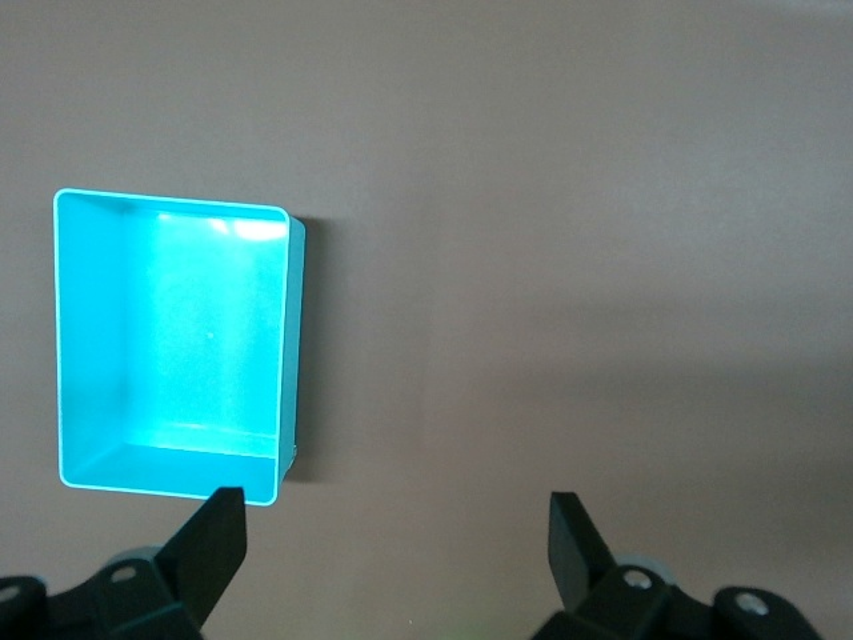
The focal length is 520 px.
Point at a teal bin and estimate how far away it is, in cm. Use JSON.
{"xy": [179, 292], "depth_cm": 63.1}
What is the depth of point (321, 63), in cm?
59.0
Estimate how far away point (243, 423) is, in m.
0.653
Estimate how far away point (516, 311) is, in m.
0.629
